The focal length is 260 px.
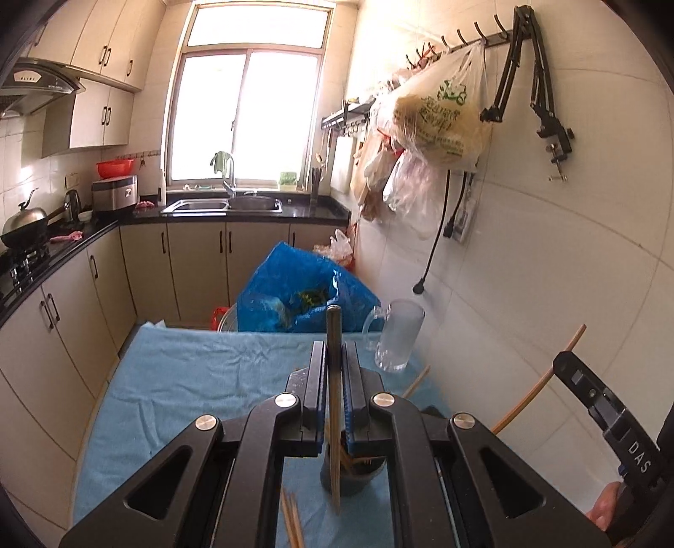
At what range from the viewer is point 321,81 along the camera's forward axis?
4.990ft

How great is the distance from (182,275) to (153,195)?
0.793m

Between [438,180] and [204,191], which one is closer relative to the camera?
[438,180]

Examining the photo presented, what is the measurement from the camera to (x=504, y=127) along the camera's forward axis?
41.5cm

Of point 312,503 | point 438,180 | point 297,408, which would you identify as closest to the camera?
point 297,408

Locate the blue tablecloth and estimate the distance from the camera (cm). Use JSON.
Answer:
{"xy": [190, 379], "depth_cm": 43.9}

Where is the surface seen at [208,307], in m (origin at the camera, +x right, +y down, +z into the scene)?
(-0.821, 0.164, 1.534)

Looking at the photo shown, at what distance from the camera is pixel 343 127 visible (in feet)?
4.780

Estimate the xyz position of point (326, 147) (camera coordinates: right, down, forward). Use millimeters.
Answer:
(-60, -942, 1645)

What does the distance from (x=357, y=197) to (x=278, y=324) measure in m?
0.629

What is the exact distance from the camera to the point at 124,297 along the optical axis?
1.268 m

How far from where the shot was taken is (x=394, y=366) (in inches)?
22.23

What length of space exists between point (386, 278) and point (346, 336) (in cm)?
44.5

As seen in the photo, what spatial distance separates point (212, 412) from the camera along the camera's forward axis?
387 millimetres

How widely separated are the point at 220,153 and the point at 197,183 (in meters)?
0.447

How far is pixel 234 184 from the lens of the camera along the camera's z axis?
162.6cm

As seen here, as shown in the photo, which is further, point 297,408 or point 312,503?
point 312,503

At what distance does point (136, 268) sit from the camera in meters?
1.285
